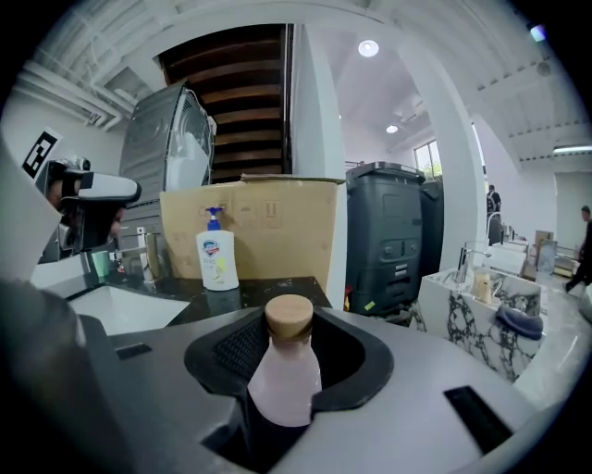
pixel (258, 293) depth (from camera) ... 30.3 cm
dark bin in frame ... Yes
